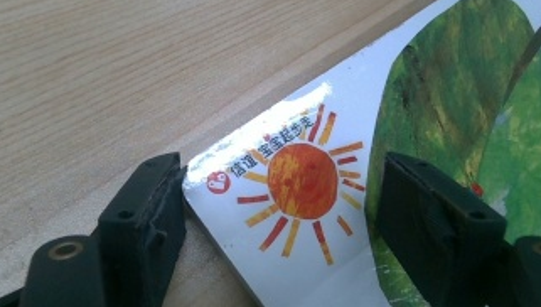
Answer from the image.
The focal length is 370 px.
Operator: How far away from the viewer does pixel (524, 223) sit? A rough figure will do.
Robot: Looks like 0.11 meters.
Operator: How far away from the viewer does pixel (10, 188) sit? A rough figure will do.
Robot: Looks like 0.10 meters.
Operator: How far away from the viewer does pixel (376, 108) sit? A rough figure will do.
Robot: Looks like 0.11 meters.
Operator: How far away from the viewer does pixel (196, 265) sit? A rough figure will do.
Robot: Looks like 0.11 meters.
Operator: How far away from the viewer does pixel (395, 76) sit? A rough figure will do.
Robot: Looks like 0.12 meters.
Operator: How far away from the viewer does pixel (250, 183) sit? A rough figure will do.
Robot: Looks like 0.10 meters.
